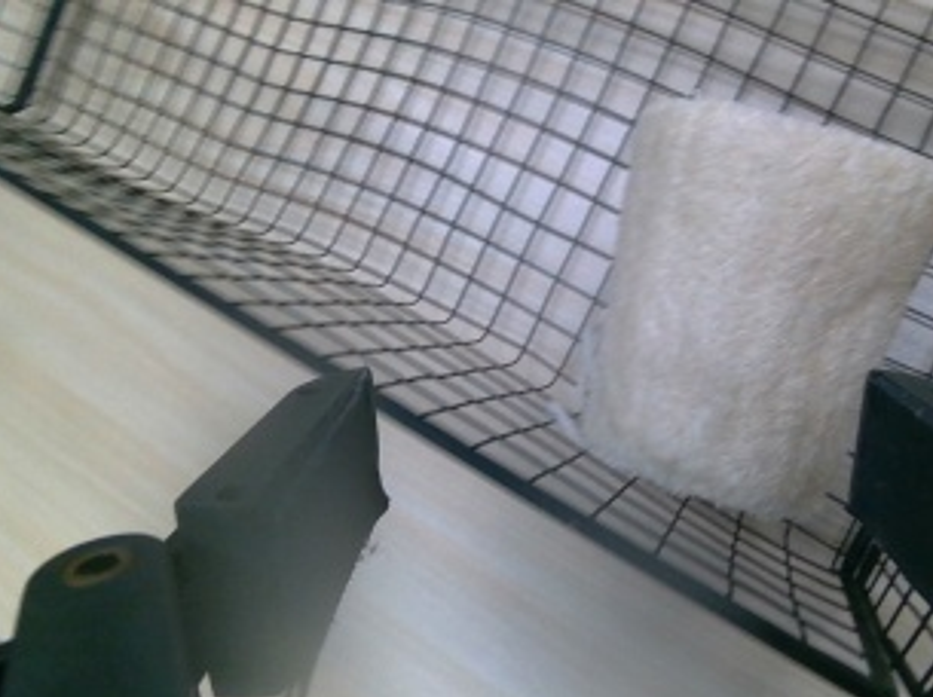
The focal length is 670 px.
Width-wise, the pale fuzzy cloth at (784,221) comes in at 55 mm.
